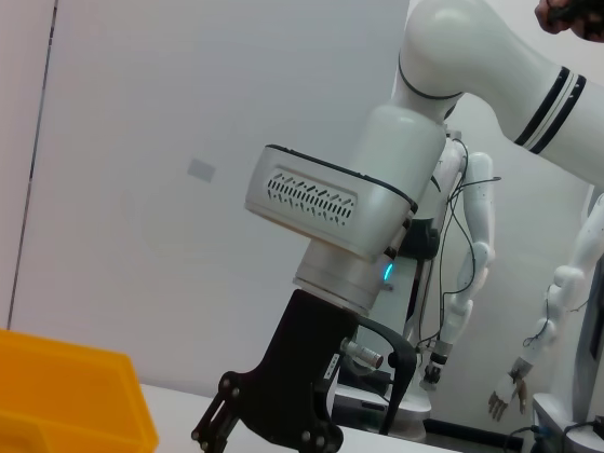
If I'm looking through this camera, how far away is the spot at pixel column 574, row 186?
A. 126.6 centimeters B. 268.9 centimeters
B
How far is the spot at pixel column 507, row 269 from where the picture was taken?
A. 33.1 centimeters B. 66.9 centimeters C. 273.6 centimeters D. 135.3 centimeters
C
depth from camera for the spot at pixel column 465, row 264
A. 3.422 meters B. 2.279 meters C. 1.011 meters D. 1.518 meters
B
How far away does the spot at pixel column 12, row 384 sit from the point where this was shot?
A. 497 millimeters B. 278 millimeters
A
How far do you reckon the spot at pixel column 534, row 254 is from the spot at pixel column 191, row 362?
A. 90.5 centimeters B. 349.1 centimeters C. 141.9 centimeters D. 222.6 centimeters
D
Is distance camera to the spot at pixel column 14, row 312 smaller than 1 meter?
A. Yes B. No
A
